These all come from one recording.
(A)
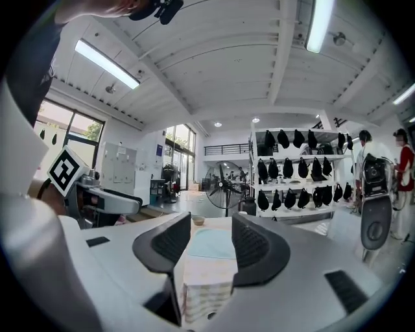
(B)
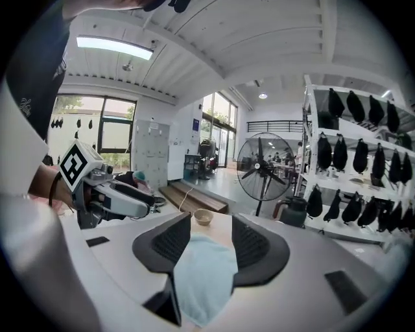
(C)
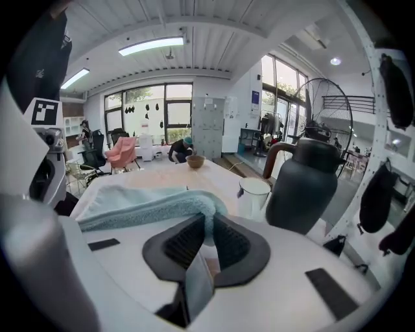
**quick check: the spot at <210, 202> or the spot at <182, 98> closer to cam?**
The spot at <210, 202>

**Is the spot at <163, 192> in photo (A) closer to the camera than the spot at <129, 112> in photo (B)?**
No

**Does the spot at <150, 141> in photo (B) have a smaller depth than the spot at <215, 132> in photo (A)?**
Yes

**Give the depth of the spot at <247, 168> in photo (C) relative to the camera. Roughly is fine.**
2.1 m

